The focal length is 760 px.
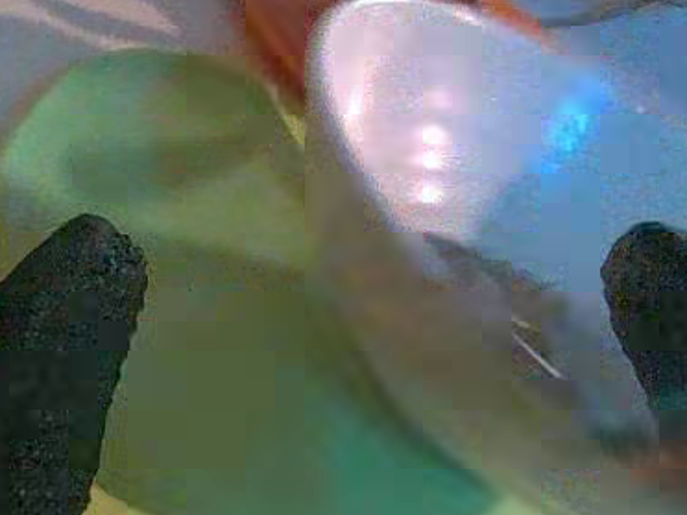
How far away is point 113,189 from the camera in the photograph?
17.3 centimetres

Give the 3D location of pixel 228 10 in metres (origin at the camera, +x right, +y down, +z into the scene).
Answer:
(-0.054, -0.115, 0.339)

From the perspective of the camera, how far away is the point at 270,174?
0.224 m

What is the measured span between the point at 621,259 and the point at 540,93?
113 mm

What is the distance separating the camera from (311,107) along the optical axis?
13.5cm

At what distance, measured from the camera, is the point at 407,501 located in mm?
158

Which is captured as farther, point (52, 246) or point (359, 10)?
point (359, 10)

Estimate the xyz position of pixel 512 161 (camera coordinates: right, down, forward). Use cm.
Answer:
(4.7, -2.7, 20.8)

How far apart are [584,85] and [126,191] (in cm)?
12.7

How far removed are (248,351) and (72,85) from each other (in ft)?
0.297

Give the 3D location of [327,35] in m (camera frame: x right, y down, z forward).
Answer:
(-0.004, -0.048, 0.160)

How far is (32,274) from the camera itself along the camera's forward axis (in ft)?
0.268

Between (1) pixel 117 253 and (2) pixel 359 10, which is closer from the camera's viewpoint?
(1) pixel 117 253

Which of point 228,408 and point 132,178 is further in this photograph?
point 132,178

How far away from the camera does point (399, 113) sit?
19.4cm

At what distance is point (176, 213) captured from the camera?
7.16 inches

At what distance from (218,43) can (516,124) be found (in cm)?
14.9

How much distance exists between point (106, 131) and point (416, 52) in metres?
0.083

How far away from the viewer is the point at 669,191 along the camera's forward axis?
0.204 metres

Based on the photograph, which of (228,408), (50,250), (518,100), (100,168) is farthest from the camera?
(518,100)

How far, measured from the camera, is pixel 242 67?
30.1 centimetres

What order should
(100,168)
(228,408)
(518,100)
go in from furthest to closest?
(518,100)
(100,168)
(228,408)

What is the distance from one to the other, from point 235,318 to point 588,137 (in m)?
0.112
